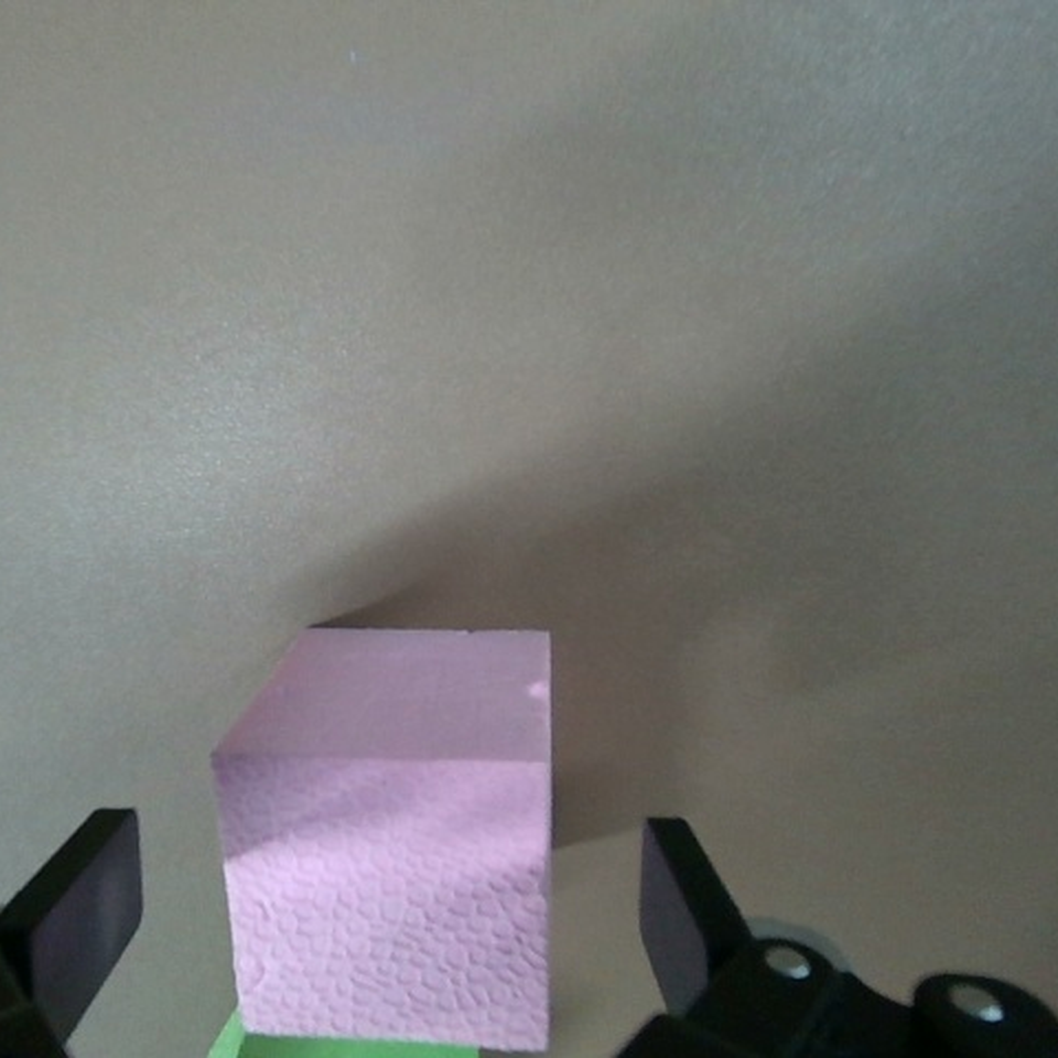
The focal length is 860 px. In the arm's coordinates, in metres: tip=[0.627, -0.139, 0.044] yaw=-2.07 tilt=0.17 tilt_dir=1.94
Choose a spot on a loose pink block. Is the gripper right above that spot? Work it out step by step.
Loose pink block: pixel (386, 858)
Going straight down, the gripper lands at: (392, 860)
Gap right in the picture ≈ 0.002 m
Gap up in the picture ≈ 0.009 m
Picture right, in the arm's axes = (cos(yaw), sin(yaw)) = (cos(-2.07), sin(-2.07)) = (-0.479, -0.878)
Picture up, in the arm's axes = (-sin(yaw), cos(yaw)) = (0.878, -0.479)
Move = gap right × picture right + gap up × picture up = 0.002 × (-0.479, -0.878) + 0.009 × (0.878, -0.479) = (0.007, -0.006) m
New position = tip + move = (0.627, -0.139) + (0.007, -0.006) = (0.634, -0.145) m
Distance to move = √(0.007² + (-0.006)²) = 0.009 m
Lined up (within 0.02 m)? 0.009 < 0.02, so yes
